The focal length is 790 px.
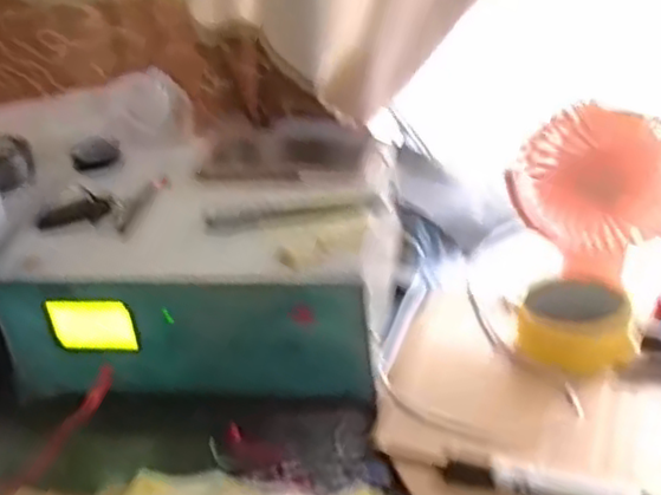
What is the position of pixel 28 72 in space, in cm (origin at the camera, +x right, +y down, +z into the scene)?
(-47.7, -27.7, 123.9)

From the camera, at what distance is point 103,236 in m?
0.681

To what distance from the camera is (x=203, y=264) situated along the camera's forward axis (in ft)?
2.212

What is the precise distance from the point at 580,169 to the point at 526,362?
162 millimetres

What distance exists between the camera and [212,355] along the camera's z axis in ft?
2.076

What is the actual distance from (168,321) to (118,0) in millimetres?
600

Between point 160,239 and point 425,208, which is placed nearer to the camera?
point 160,239

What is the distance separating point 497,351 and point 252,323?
0.202 m

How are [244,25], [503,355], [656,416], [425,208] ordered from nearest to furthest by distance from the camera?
[656,416], [503,355], [425,208], [244,25]

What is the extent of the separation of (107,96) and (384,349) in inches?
17.03

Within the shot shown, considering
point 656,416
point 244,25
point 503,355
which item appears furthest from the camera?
point 244,25

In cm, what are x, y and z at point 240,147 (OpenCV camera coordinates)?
(-11.8, -13.2, 104.2)

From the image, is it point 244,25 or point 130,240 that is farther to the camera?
point 244,25

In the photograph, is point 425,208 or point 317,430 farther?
point 425,208

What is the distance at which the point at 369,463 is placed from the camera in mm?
572

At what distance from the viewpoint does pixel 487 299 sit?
0.708 meters

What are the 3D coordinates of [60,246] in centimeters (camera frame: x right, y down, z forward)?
(-22.9, -0.1, 66.6)

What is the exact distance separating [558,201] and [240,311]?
0.280m

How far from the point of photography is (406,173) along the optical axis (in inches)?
35.34

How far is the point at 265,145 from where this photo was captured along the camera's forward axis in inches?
40.84

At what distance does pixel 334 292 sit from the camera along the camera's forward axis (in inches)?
22.85

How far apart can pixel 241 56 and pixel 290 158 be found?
0.479ft

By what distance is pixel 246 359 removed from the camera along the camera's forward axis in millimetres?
630
